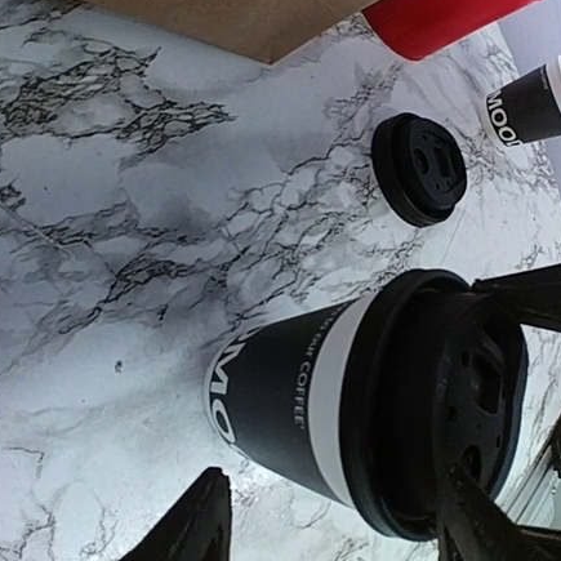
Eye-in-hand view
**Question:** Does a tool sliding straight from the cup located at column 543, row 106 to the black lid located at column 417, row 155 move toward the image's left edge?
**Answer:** Yes

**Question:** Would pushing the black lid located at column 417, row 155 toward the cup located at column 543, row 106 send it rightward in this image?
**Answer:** Yes

